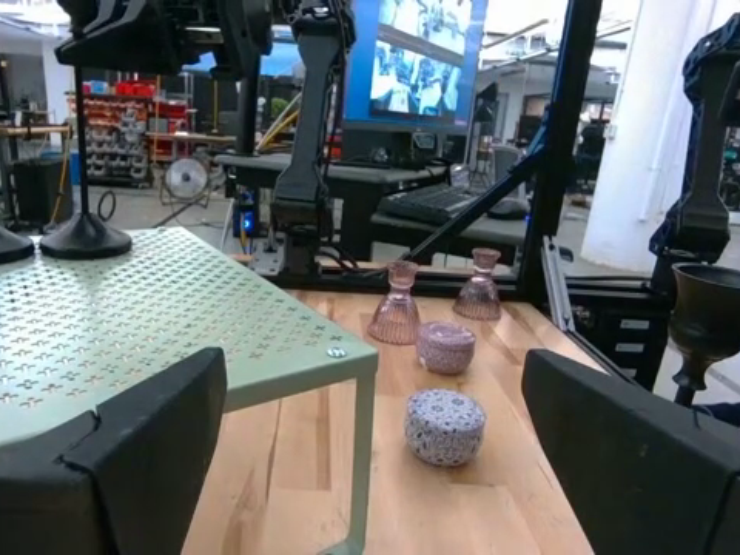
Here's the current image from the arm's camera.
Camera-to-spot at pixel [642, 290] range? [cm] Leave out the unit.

83.8

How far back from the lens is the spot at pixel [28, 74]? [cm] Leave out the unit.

357.7

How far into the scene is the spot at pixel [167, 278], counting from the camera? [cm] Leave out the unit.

27.6

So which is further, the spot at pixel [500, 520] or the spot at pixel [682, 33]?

spot at pixel [682, 33]

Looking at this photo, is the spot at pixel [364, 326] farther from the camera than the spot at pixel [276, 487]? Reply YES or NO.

YES

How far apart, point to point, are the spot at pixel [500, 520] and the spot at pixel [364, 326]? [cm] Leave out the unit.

32.9

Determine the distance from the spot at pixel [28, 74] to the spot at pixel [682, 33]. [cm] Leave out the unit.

441.9

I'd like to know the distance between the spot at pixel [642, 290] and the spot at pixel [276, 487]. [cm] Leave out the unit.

71.9

